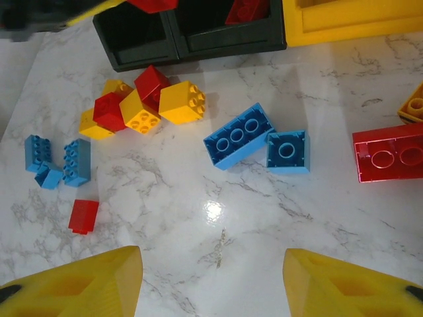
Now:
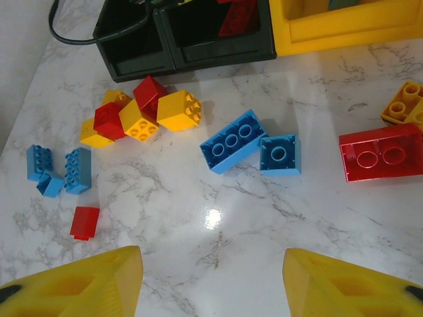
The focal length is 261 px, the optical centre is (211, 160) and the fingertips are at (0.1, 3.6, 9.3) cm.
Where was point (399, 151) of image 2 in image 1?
[418, 151]
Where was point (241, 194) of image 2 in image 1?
[246, 191]
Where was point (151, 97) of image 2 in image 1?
[153, 88]
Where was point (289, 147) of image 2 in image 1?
[298, 143]
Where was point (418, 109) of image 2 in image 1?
out of view
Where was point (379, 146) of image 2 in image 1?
[395, 145]
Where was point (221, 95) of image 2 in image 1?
[226, 87]
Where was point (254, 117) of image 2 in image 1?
[261, 111]
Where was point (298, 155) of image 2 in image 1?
[307, 152]
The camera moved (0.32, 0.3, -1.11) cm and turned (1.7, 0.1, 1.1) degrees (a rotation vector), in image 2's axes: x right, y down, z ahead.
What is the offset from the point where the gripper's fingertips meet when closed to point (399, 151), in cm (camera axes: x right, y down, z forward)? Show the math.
Same point in image 1: (418, 151)
Lens distortion: small
Without the rotation = (418, 151) rotated by (-1.7, -0.1, -1.1) degrees = (417, 155)
Parallax in x = 417 - 399 = 18 px
Pixels from centre = 417 - 211 = 206 px
Depth = (focal length * move right - pixels from centre * move ahead) / parallax = (261 * 0.32 - 206 * (-1.11)) / 18 = (83.52 - (-228.66)) / 18 = 312.18 / 18 = 17.3 cm
Right of the camera = (x - centre x) * depth / focal length = (399 - 211) * 17.3 / 261 = 12.5 cm
Down from the camera = (y - centre y) * depth / focal length = (151 - 160) * 17.3 / 261 = -0.6 cm
From the fingertips = (right, down, depth) - fingertips = (12.5, -0.6, 17.3) - (0.1, 3.6, 9.3) = (12.4, -4.2, 8.0) cm
Between the fingers? no
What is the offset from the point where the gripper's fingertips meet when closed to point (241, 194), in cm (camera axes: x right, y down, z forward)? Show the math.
Same point in image 1: (246, 191)
Lens distortion: small
Without the rotation = (246, 191) rotated by (-1.7, -0.1, -1.1) degrees = (246, 198)
Parallax in x = 246 - 241 = 5 px, too small to triangulate
Depth by eye ~ 25.2 cm
Right of the camera = (x - centre x) * depth / focal length = (241 - 211) * 25.2 / 261 = 2.9 cm
Down from the camera = (y - centre y) * depth / focal length = (194 - 160) * 25.2 / 261 = 3.3 cm
From the fingertips = (right, down, depth) - fingertips = (2.9, 3.3, 25.2) - (0.1, 3.6, 9.3) = (2.8, -0.3, 15.9) cm
Between the fingers? no
